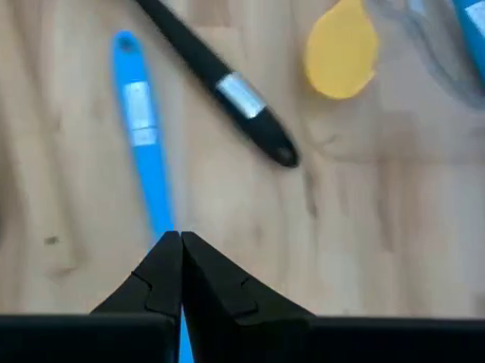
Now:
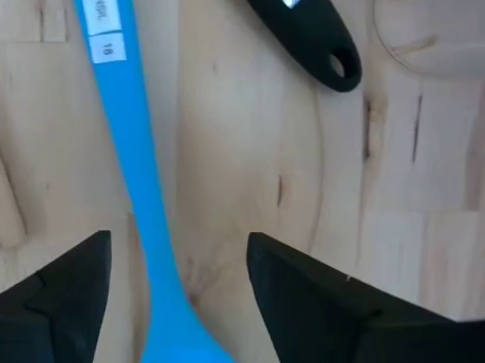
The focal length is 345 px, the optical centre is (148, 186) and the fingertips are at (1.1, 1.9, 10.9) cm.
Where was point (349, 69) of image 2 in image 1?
[293, 154]
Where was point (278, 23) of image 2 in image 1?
[248, 127]
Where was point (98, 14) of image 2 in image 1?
[137, 117]
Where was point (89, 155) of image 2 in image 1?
[125, 208]
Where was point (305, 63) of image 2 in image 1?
[266, 150]
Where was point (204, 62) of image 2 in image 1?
[202, 153]
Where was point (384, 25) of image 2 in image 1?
[311, 130]
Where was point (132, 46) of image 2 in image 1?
[158, 137]
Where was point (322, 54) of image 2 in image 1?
[276, 145]
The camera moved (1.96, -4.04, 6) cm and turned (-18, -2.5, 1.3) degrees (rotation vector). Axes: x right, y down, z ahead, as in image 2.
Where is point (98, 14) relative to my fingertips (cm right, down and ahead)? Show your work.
Match in image 1: (137, 117)
Lens distortion: small
Without the rotation = (137, 117) rotated by (18, 2.5, -1.3) degrees = (149, -7)
Parallax in x = 149 - 98 = 51 px
Pixels from centre = 149 - 148 = 1 px
Depth = (focal length * move right - pixels from centre * move ahead) / parallax = (345 * 1.96 - 1 * 6) / 51 = (676.2 - 6) / 51 = 670.2 / 51 = 13.1 cm
Right of the camera = (x - centre x) * depth / focal length = (98 - 148) * 13.1 / 345 = -1.9 cm
Down from the camera = (y - centre y) * depth / focal length = (14 - 186) * 13.1 / 345 = -6.5 cm
From the fingertips = (right, down, depth) - fingertips = (-1.9, -6.5, 13.1) - (1.1, 1.9, 10.9) = (-3.0, -8.4, 2.2) cm
Between the fingers? no
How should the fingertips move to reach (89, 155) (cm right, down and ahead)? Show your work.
Match in image 1: (125, 208)
Lens distortion: small
Without the rotation = (125, 208) rotated by (18, 2.5, -1.3) degrees = (139, 98)
Parallax in y = 98 - 155 = -57 px
Pixels from centre = 98 - 186 = -88 px
Depth = (focal length * move down - pixels from centre * move ahead) / parallax = (345 * (-4.04) - (-88) * 6) / (-57) = (-1393.8 - (-528)) / (-57) = -865.8 / (-57) = 15.2 cm
Right of the camera = (x - centre x) * depth / focal length = (89 - 148) * 15.2 / 345 = -2.6 cm
Down from the camera = (y - centre y) * depth / focal length = (155 - 186) * 15.2 / 345 = -1.4 cm
From the fingertips = (right, down, depth) - fingertips = (-2.6, -1.4, 15.2) - (1.1, 1.9, 10.9) = (-3.7, -3.3, 4.3) cm
Between the fingers? no
